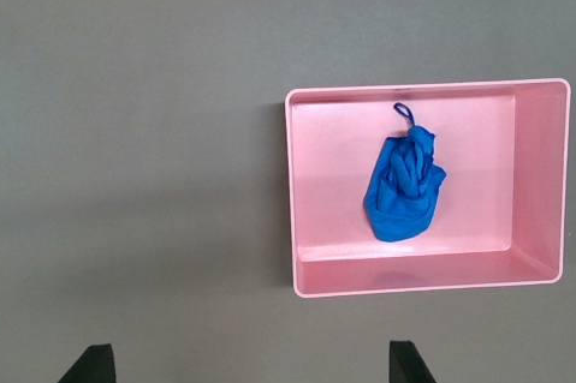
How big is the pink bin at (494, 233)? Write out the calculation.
Real span ≈ 32.8 cm
Edges: (290, 193), (564, 182)
Span in the image = √((564 − 290)² + (193 − 182)²) = 274 px
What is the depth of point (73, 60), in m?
0.587
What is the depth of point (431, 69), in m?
0.597
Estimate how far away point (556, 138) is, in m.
0.536
